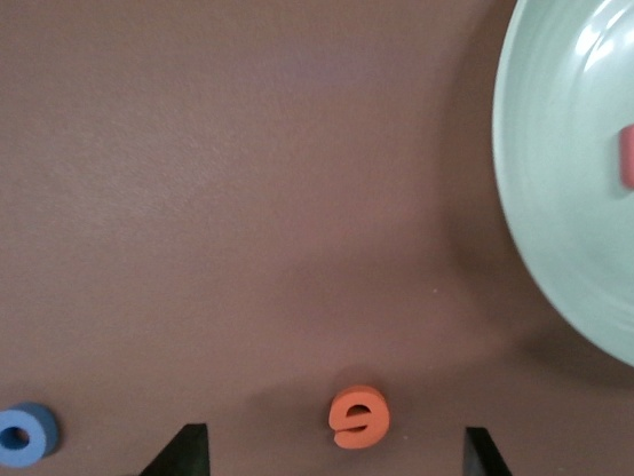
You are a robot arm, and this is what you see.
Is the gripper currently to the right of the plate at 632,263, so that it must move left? No.
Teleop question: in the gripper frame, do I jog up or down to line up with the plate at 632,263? Up.
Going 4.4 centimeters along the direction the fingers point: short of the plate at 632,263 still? No.
